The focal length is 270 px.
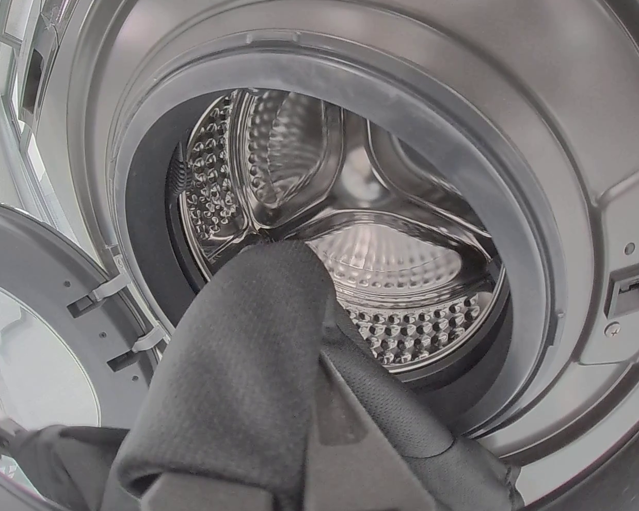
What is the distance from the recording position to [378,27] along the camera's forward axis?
68 millimetres

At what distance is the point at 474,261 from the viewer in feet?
1.34

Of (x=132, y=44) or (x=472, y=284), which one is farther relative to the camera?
(x=472, y=284)

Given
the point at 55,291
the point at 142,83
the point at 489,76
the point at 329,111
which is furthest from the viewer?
the point at 329,111

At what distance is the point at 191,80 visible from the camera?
0.10 metres

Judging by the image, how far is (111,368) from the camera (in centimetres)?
24.5

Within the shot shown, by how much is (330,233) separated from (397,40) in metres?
0.41

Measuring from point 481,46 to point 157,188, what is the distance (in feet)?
0.80

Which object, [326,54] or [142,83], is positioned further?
[142,83]

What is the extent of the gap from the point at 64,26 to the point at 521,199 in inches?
11.53

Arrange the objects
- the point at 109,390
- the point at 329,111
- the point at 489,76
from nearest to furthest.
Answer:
the point at 489,76 → the point at 109,390 → the point at 329,111

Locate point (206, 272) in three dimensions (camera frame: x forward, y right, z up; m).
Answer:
(0.309, -0.135, -0.023)

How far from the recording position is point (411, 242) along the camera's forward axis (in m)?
0.43

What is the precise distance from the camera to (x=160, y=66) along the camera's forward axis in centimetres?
10.2

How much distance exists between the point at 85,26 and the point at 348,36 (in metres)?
0.18

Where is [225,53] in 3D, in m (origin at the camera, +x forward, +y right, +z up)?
(0.084, -0.037, 0.082)

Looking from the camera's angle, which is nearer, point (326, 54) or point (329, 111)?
point (326, 54)

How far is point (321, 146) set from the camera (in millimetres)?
388

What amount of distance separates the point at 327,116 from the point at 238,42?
30.9 centimetres

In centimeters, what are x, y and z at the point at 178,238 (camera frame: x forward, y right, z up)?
(27.3, -15.5, 1.4)

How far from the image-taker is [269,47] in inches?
3.06

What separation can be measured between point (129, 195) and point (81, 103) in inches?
3.47

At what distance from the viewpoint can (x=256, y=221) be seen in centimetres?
52.7
